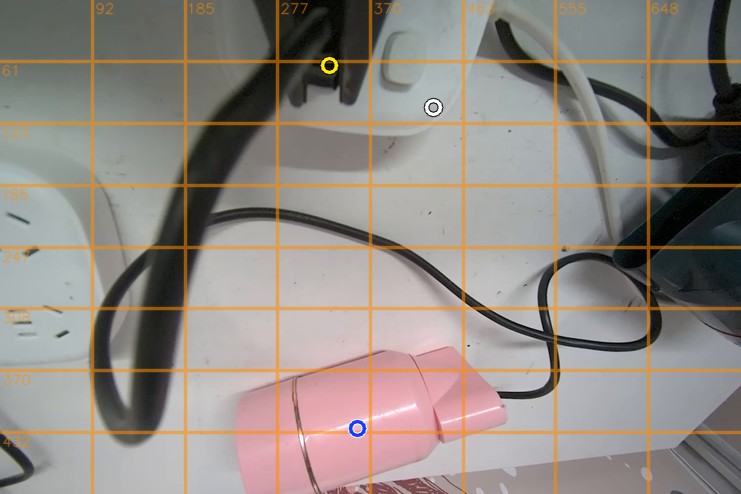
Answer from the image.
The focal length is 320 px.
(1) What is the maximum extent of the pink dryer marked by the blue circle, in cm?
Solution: 15.5
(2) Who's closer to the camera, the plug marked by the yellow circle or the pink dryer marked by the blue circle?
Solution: plug
